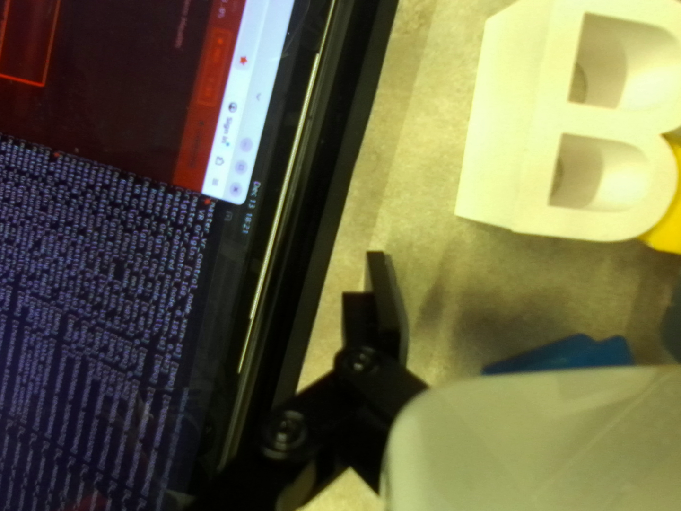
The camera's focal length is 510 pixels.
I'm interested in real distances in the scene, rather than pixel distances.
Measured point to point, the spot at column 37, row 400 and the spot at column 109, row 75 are 0.118 meters apart.
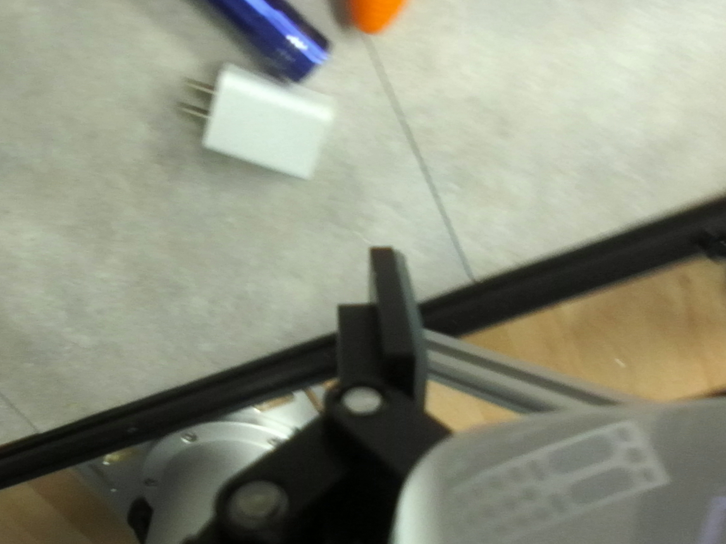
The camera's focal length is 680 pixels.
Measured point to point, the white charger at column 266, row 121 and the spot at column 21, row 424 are 0.282 meters apart.
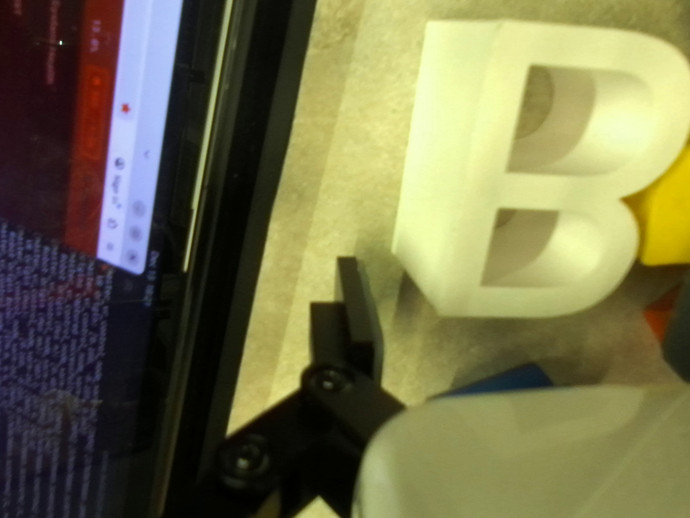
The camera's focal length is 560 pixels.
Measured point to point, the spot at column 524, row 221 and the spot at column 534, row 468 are 0.096 meters apart.
